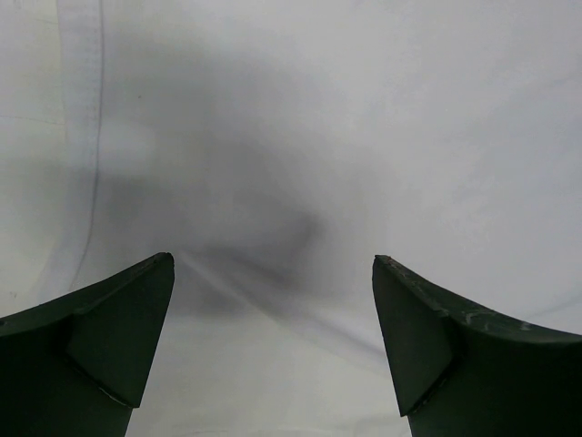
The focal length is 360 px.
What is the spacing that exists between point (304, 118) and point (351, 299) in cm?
11.7

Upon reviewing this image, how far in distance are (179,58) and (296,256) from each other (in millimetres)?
114

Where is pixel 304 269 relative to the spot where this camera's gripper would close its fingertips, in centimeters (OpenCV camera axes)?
(1.7, 1.1, 5.8)

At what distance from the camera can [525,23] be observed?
16.4 cm

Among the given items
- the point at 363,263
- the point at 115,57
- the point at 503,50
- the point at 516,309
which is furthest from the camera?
the point at 516,309

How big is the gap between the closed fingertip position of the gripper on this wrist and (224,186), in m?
0.050

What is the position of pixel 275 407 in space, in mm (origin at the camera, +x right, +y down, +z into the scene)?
(-6, 135, 259)

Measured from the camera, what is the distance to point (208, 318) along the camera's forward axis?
0.696 feet

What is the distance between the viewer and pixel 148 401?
236 millimetres

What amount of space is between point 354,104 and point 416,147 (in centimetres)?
4.2

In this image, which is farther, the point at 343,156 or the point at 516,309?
the point at 516,309

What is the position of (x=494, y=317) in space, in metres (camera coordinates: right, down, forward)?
(0.049, 0.022, 0.082)

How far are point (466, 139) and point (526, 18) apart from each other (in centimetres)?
5.8

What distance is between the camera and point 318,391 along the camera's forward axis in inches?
10.14

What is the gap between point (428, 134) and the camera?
0.595ft

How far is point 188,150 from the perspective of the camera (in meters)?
0.166

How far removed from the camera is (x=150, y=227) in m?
0.180

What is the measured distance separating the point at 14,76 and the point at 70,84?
20 mm

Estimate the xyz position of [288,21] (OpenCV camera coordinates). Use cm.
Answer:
(0.2, -8.4, 14.8)

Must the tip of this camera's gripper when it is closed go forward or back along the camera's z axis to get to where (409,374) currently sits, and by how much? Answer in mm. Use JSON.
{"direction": "back", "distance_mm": 44}

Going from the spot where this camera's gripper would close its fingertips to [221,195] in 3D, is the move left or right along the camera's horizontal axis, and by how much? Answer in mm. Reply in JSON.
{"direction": "left", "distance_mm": 26}

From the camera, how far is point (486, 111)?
0.593 ft

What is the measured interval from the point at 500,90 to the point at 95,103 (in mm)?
191

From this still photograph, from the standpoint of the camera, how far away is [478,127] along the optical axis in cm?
18.4

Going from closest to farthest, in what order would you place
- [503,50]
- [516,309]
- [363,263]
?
1. [503,50]
2. [363,263]
3. [516,309]

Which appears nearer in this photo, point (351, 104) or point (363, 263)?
point (351, 104)

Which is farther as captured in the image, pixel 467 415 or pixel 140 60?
pixel 140 60
